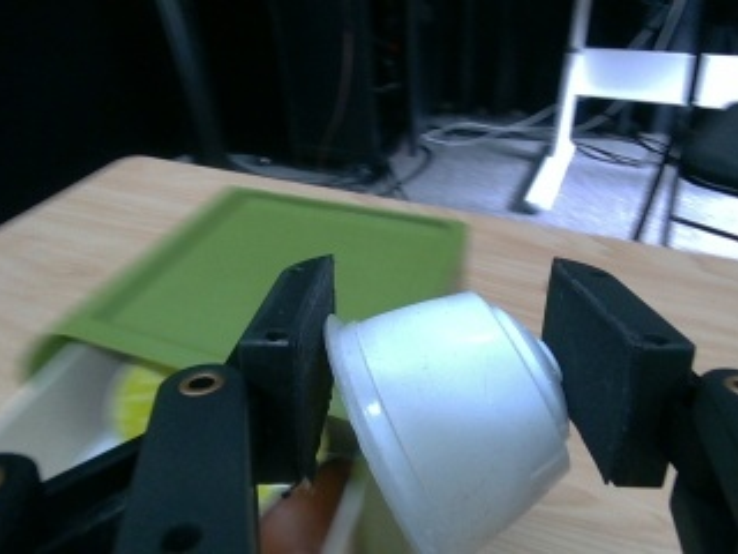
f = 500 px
Q1. Work out how far the spot at column 520, row 201 is from the camera's viewpoint. [cm] No need to be exact. Just the number.
A1. 158

Q2. Estimate depth: the spot at column 33, row 72. [cm] No need to be exact. Just the number.
A2. 103

Q3. What's the distance to the small white plastic capsule cup near column 455, row 405 from the camera position in cm? No need to be exact. Just the number. Don't guess: give "absent" if it isn't shown.
A3. 8

